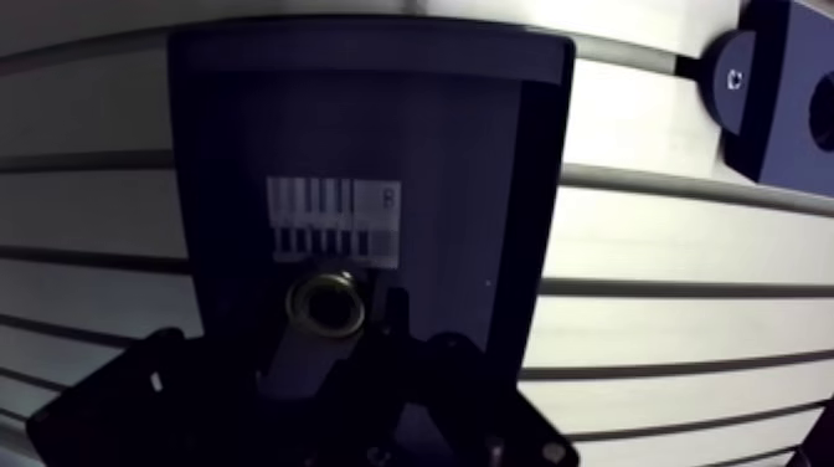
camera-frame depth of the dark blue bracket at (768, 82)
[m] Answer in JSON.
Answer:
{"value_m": 0.135}
